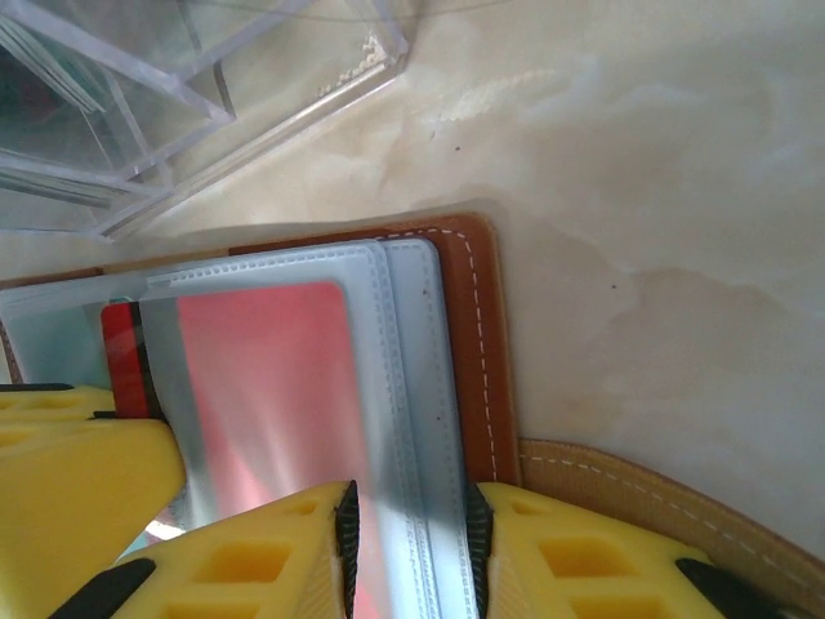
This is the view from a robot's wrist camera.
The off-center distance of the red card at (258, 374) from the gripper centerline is 3.1 cm to the left.
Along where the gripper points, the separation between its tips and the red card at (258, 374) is 1.6 cm.
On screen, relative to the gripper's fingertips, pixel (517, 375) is higher.
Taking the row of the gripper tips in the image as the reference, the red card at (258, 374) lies above it.
